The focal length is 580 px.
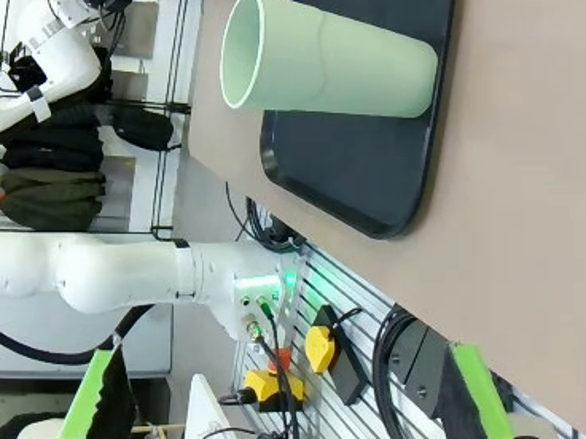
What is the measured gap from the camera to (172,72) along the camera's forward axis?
4.186m

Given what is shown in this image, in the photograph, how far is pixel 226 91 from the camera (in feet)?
1.420

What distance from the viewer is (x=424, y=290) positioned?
0.460m

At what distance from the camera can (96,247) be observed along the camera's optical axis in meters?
0.888

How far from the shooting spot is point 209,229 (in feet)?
12.241

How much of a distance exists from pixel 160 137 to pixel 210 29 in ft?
10.409

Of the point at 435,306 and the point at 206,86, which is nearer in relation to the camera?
the point at 435,306

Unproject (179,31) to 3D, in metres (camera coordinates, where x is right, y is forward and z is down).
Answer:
(-0.846, 4.110, -1.408)

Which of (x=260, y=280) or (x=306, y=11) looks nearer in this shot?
(x=306, y=11)

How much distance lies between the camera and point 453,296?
428mm

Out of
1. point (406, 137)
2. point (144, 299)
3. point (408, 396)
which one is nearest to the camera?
point (406, 137)

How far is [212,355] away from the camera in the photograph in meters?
3.380

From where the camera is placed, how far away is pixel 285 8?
38.0 centimetres

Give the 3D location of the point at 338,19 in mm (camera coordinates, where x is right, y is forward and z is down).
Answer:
(34, 408, -147)

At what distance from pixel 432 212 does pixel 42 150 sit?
3776mm

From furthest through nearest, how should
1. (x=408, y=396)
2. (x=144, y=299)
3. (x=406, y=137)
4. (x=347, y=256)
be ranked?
(x=144, y=299), (x=408, y=396), (x=347, y=256), (x=406, y=137)

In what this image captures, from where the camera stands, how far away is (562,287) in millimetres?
335

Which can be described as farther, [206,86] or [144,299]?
[206,86]

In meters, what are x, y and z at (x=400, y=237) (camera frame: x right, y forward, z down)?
(0.093, 0.493, 0.016)

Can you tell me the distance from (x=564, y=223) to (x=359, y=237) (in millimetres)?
244

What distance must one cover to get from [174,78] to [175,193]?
89.7cm

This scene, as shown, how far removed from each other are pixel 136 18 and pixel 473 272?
4.069m

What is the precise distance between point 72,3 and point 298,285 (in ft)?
1.974
